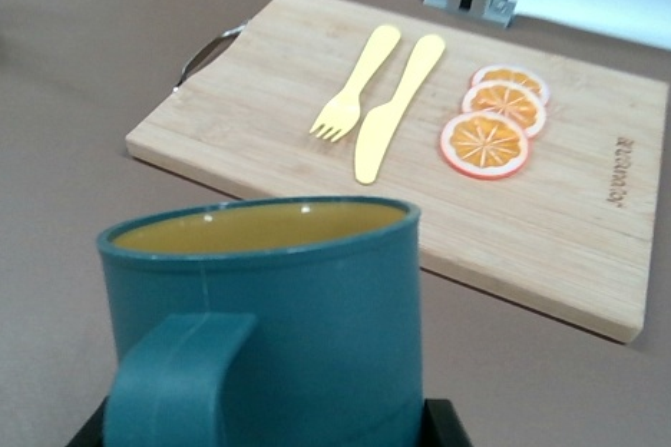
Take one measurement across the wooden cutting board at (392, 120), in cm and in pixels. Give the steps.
Real span ≈ 32.1 cm
Edges: (220, 57), (654, 216)
Span in pixels = √((654 - 220)² + (216 - 57)²) = 462 px
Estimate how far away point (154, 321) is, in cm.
11.2
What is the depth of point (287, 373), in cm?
11.1
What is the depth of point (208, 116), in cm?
38.6
